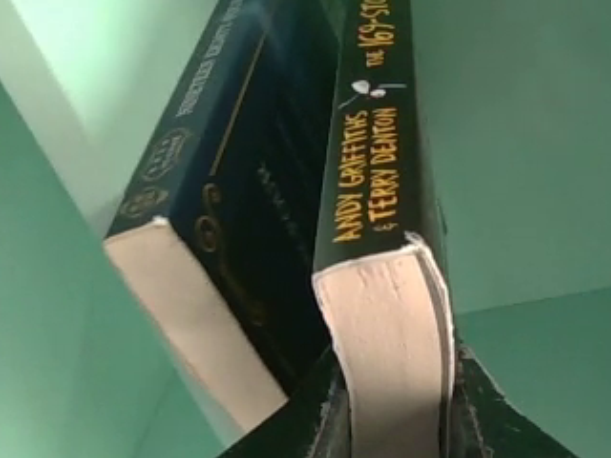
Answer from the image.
Seen from the camera, the spot at x=249, y=119 lies at a depth of 0.194 m.
Seen from the camera, the paperback at pixel x=373, y=172 lies at a depth of 0.127 m.
Between the spot at x=568, y=113 and the spot at x=52, y=124, the one lying at greater depth is the spot at x=568, y=113.
The range from the camera to the black book at pixel x=214, y=191 is 0.167 m.
distance from the black book at pixel x=214, y=191 to the paperback at pixel x=373, y=172 is roughly 0.051 m
Of the spot at x=226, y=418 and the spot at x=501, y=415, the more distant from the viewpoint is the spot at x=226, y=418.
